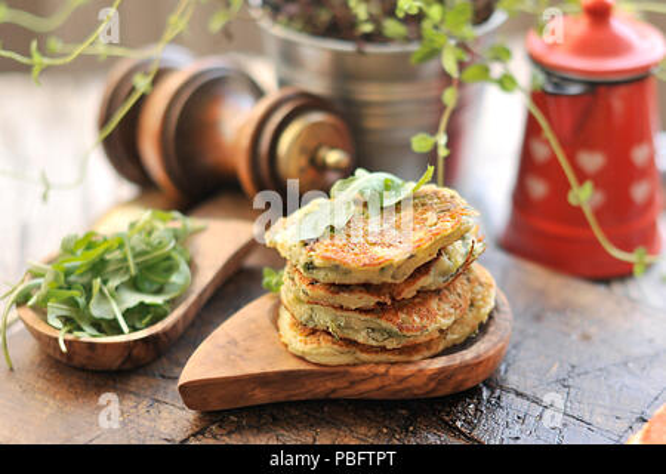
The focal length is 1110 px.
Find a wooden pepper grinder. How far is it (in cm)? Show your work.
Position in the image: (237, 135)
Opposite edges: (136, 123), (352, 147)
Span in the image = sqrt((352 - 136)^2 + (147 - 123)^2) = 217 px
Real span ≈ 10.3 cm
Distance from the camera = focal length * real span / span in the image = 1110 * 10.3 / 217 = 52.7 cm
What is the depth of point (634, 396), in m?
0.415
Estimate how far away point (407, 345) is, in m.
0.403
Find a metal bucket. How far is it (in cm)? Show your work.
Position in the image: (376, 92)
Opposite edges: (264, 42), (462, 131)
Span in the image = sqrt((462 - 264)^2 + (131 - 42)^2) = 217 px
Real span ≈ 10.2 cm
Distance from the camera = focal length * real span / span in the image = 1110 * 10.2 / 217 = 52.2 cm
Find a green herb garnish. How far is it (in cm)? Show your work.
Position in the image: (350, 194)
Opposite edges: (298, 228), (431, 166)
Span in the image = sqrt((431 - 298)^2 + (228 - 166)^2) = 147 px
Real span ≈ 5.5 cm
Distance from the camera = focal length * real span / span in the image = 1110 * 5.5 / 147 = 41.5 cm
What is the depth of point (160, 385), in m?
0.421
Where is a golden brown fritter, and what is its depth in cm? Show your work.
Position in the image: (379, 354)
Opposite edges: (290, 351), (489, 314)
Span in the image = sqrt((489 - 290)^2 + (351 - 314)^2) = 202 px
Real span ≈ 7.3 cm
Distance from the camera = focal length * real span / span in the image = 1110 * 7.3 / 202 = 40.1 cm
